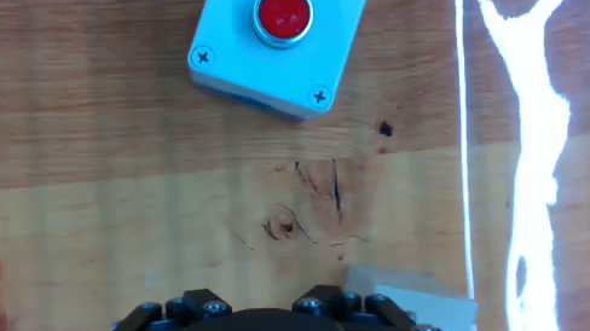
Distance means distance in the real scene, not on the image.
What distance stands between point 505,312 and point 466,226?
6.3 centimetres

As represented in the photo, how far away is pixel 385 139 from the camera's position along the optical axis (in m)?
0.36

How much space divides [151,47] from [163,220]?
0.357 feet

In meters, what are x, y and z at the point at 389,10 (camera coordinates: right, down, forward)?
(0.062, -0.101, 0.359)

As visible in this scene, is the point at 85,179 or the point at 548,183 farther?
the point at 548,183

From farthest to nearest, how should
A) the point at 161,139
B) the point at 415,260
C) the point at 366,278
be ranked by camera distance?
the point at 415,260, the point at 161,139, the point at 366,278

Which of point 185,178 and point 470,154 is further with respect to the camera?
point 470,154

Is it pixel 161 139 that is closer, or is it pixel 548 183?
pixel 161 139

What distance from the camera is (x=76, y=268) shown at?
33.1 cm

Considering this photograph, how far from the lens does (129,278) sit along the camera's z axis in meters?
0.34

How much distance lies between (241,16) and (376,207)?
161 mm

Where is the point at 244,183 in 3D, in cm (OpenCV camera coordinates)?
(-3.2, 1.1, 34.7)

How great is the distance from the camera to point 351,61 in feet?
1.17

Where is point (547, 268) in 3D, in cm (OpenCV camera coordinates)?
(16.8, 6.9, 37.8)

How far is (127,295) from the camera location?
1.102 ft

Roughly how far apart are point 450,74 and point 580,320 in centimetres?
18.9

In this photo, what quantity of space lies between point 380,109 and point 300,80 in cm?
10.7

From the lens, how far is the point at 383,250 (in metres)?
0.36

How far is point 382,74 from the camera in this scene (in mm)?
359

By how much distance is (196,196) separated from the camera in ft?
1.12

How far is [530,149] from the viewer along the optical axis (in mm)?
375

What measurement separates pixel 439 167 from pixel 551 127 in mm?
82

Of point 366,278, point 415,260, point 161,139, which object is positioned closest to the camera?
point 366,278
